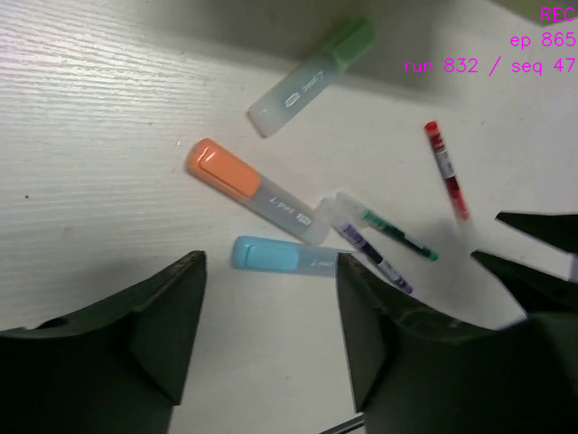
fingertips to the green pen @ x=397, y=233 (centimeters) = 20.4
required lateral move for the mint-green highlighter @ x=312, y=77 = right
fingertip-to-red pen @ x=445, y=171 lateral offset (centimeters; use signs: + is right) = 16.4
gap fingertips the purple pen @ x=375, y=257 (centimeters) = 18.4
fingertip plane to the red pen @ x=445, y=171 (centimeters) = 17.6
